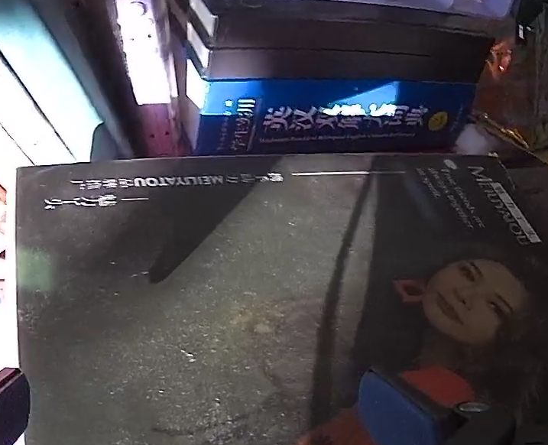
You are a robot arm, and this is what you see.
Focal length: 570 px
The camera sees the spot at x=260, y=228 at a depth of 9.9 inches.
Looking through the camera, the blue dictionary @ x=333, y=122 is about 14.8 inches away.
The spot at x=72, y=238 sits 8.8 inches from the camera.
The actual distance between the large dark book @ x=245, y=340 and the blue dictionary @ x=333, y=122 is close to 8.1 inches.
Of the two, the spot at x=234, y=113 and the spot at x=154, y=402, the farther is the spot at x=234, y=113.
The large dark book @ x=245, y=340 appears at a camera distance of 8.2 inches.
